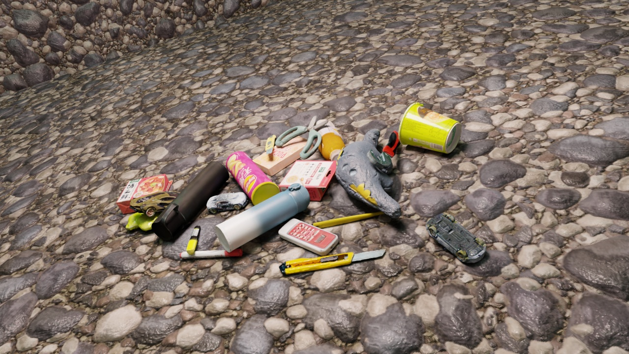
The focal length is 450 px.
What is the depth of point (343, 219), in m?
0.96
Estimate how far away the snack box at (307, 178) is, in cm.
110.0
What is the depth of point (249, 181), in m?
1.11
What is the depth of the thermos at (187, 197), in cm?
112.2
